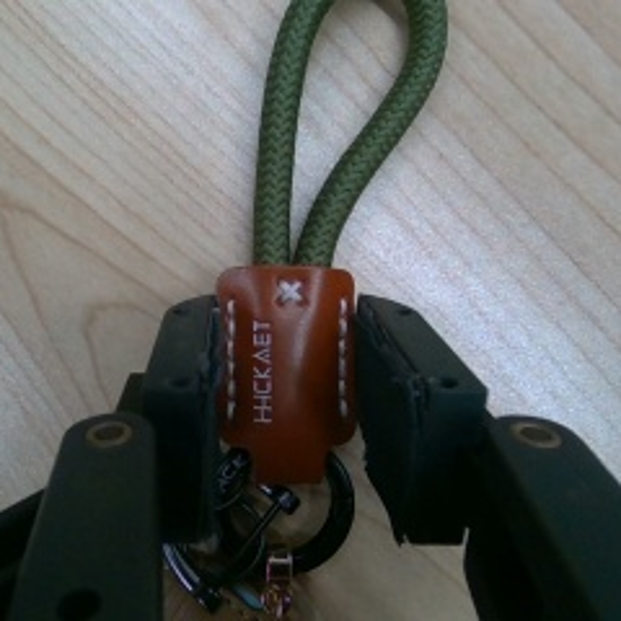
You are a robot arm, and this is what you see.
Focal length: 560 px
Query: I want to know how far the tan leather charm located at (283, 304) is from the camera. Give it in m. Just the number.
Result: 0.085
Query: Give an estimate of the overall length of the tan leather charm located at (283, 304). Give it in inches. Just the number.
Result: 1.3
